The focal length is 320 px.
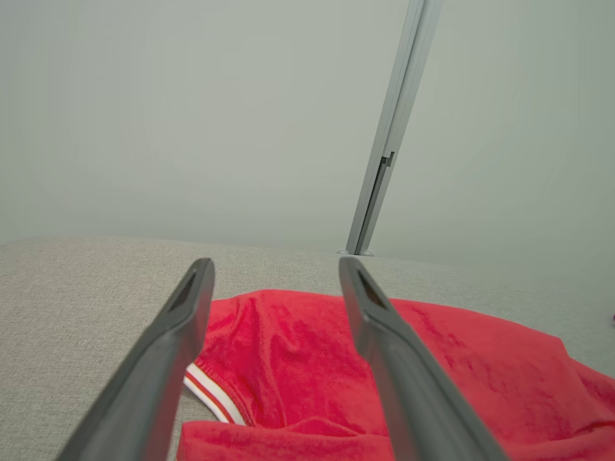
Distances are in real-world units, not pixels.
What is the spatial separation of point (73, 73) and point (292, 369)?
2.143 ft

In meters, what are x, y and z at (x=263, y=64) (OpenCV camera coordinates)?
(-0.086, -0.326, 0.611)

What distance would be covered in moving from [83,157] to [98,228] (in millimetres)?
163

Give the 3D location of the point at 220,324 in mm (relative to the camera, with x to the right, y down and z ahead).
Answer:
(-68, 74, 247)

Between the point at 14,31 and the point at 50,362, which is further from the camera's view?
the point at 14,31

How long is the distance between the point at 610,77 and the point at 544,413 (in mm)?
904

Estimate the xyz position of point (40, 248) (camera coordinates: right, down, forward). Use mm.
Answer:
(-356, 24, 391)

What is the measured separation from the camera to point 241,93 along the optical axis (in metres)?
0.623

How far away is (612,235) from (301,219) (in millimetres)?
955

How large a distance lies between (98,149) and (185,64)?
24.6cm

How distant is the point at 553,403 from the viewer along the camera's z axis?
258 mm

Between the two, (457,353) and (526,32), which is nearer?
(457,353)

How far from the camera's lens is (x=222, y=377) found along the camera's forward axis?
232mm

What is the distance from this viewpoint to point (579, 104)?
2.565 ft

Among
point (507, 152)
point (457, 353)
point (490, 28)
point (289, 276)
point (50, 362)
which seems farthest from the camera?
point (507, 152)

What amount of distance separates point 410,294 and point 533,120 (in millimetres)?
651

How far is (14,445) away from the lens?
0.567ft

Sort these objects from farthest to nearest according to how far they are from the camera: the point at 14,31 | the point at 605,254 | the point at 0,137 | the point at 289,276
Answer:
1. the point at 605,254
2. the point at 0,137
3. the point at 14,31
4. the point at 289,276

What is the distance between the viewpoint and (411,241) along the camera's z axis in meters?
0.869

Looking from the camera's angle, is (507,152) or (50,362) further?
(507,152)

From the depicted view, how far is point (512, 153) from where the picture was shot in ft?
2.651

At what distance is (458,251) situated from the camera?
0.910m

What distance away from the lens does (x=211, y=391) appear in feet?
0.728
